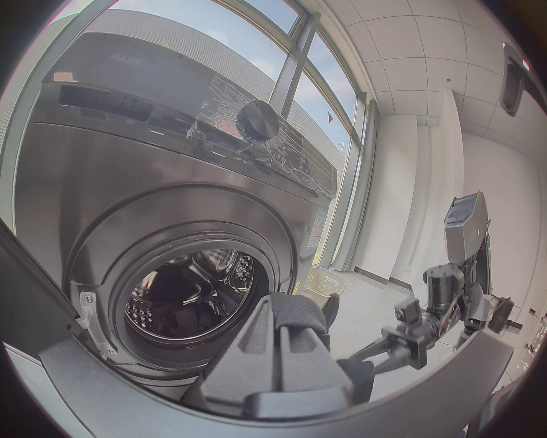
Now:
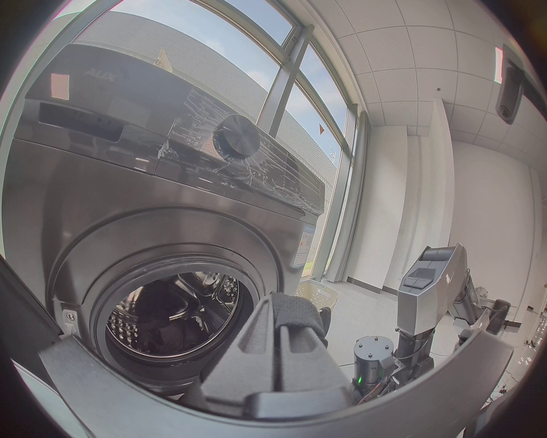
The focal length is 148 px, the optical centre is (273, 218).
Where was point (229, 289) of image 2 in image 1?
[241, 274]
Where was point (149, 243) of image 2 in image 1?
[175, 220]
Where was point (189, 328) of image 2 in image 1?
[203, 311]
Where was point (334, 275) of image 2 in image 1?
[342, 264]
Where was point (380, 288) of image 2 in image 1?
[387, 279]
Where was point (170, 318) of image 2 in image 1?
[184, 303]
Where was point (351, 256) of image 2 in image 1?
[359, 246]
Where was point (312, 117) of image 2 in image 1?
[320, 106]
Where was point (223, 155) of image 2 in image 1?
[246, 137]
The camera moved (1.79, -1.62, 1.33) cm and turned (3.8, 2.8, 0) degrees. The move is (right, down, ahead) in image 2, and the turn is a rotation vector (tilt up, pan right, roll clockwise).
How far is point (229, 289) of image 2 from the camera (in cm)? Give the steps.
In image 1: (241, 274)
Lens distortion: too large to triangulate
Depth ≈ 52.4 cm
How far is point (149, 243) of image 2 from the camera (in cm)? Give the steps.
In image 1: (175, 220)
Lens distortion: too large to triangulate
Depth ≈ 14.1 cm
